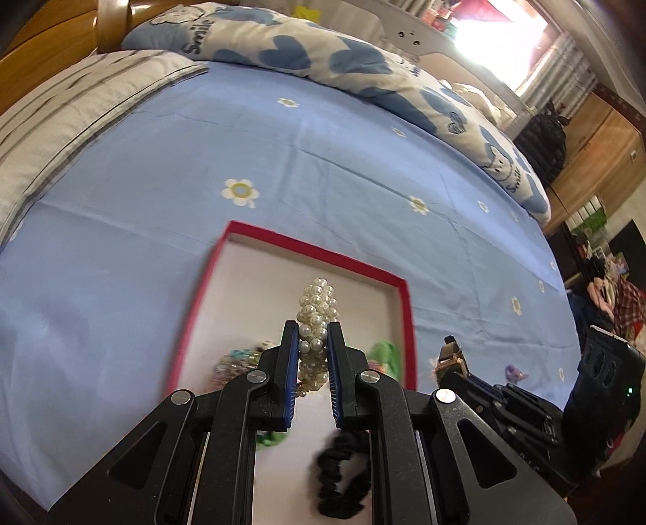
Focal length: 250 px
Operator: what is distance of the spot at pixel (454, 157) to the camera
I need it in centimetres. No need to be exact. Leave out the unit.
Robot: 68
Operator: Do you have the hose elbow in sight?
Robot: Nope.
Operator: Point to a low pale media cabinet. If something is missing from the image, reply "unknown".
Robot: unknown
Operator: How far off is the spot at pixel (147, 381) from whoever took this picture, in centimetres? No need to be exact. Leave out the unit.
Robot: 15
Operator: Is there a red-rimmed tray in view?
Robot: Yep.
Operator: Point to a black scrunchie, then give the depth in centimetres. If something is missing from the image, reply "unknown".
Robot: (343, 473), 16 centimeters
